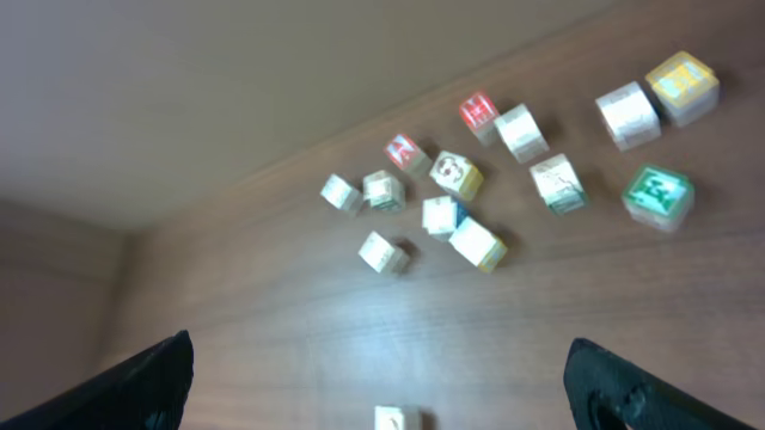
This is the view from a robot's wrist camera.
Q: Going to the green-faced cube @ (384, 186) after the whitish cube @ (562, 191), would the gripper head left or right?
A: Left
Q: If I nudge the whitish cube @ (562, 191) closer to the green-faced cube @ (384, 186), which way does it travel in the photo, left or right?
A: Left
